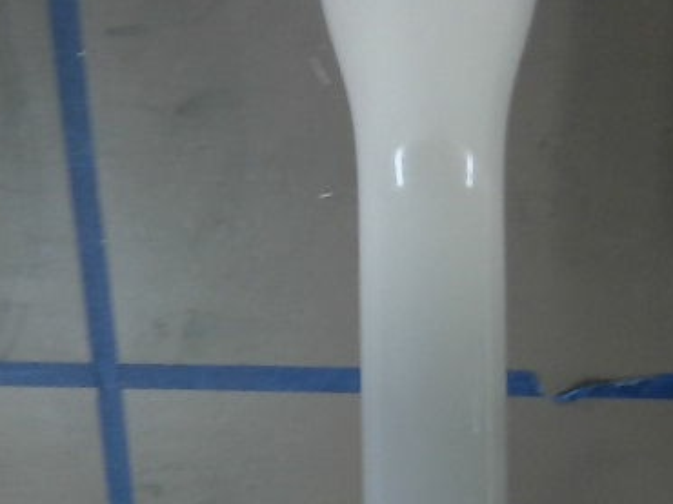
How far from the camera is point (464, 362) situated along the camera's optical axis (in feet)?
0.414

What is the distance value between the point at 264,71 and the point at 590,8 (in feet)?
0.330

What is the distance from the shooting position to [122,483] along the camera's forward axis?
32.0 cm

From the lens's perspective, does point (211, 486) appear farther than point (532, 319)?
Yes

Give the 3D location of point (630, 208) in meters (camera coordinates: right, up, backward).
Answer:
(0.093, 0.014, -0.265)

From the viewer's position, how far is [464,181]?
0.408 ft

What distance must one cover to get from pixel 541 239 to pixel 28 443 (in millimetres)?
203

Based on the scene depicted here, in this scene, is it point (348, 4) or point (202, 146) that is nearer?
point (348, 4)

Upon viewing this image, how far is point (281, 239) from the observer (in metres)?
0.283

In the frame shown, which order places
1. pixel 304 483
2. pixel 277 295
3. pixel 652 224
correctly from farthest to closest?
1. pixel 304 483
2. pixel 277 295
3. pixel 652 224

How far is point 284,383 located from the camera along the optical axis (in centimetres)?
29.9

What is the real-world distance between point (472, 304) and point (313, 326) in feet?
0.553

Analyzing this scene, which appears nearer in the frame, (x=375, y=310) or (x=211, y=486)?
(x=375, y=310)

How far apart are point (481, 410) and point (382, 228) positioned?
31mm

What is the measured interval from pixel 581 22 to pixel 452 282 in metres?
0.155

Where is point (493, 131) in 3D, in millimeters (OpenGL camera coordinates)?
(24, 18, -126)

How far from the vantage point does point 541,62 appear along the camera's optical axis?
0.255m

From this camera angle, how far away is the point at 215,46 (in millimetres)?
267

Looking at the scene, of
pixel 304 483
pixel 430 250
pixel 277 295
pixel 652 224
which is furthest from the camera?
pixel 304 483

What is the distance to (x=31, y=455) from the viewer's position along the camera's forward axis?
1.055 feet

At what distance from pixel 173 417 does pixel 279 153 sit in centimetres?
10.6

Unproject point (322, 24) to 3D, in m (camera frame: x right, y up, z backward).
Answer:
(-0.004, 0.070, -0.260)

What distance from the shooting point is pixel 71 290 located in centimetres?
29.8
